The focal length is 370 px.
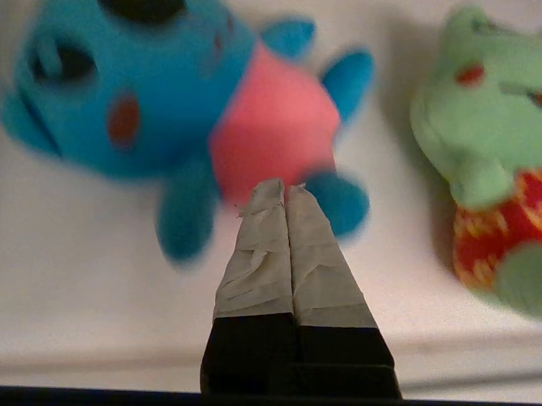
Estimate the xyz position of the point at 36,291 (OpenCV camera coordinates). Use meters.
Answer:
(-0.122, 0.046, 0.182)

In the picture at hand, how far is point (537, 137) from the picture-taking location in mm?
209

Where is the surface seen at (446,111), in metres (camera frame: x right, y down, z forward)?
(0.102, -0.053, 0.221)

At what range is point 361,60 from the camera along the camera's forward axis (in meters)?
0.216

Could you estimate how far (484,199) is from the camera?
0.711 feet

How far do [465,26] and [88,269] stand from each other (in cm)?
26.3

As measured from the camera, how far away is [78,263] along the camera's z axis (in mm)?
191

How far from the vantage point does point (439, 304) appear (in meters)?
0.237

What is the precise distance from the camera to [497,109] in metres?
0.211

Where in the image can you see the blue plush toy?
[178, 107]

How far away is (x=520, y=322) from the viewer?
25.0 centimetres

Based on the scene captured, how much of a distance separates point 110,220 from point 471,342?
23.3 cm

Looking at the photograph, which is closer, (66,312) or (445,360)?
(66,312)

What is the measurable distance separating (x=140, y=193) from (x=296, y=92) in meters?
0.103

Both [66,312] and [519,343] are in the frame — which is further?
[519,343]

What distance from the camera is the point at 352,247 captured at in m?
0.231
